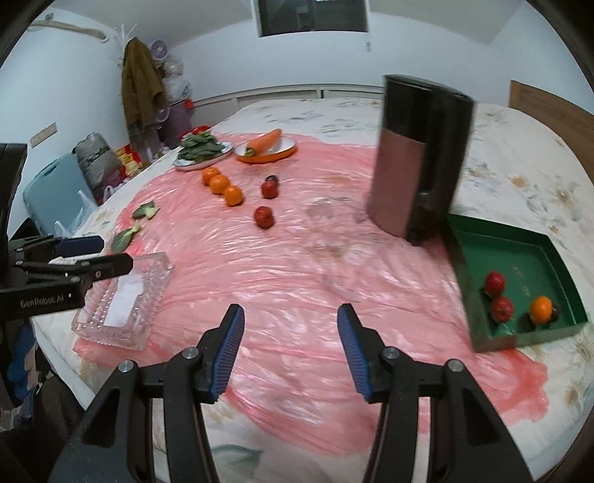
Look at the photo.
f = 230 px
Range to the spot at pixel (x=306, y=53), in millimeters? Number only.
1398
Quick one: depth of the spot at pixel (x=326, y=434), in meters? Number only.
0.136
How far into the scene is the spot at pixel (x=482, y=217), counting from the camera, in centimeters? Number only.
32.2
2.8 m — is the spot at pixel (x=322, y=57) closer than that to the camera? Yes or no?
yes
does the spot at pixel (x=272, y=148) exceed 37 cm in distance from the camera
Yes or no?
yes
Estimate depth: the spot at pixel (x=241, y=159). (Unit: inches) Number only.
21.9
